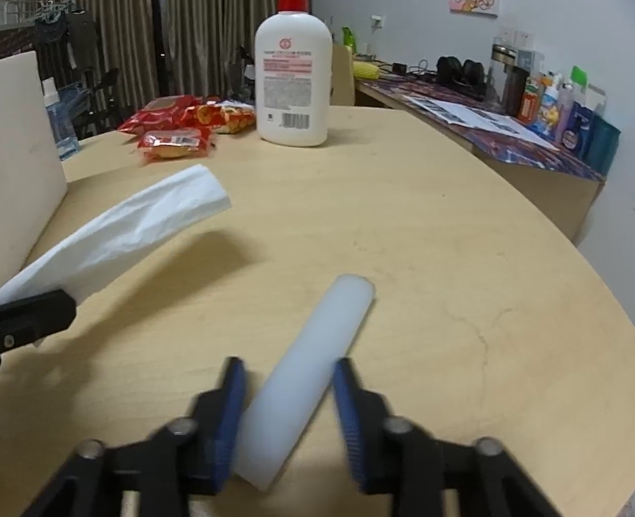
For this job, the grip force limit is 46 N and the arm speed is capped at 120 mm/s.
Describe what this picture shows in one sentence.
A wrist-level view of a pale wooden table with a smooth whitish bar between two gripper fingers, a white sheet held by a black clamp-like part at the left, and a white bottle with a red cap near some red snack packets, with a cluttered desk behind.
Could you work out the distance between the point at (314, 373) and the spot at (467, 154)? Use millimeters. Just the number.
368
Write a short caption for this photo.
Gripper over a whitish bar on a table
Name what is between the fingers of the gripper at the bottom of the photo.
A smooth, whitish bar with a rounded end
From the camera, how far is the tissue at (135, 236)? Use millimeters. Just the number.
122
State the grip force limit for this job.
46 N
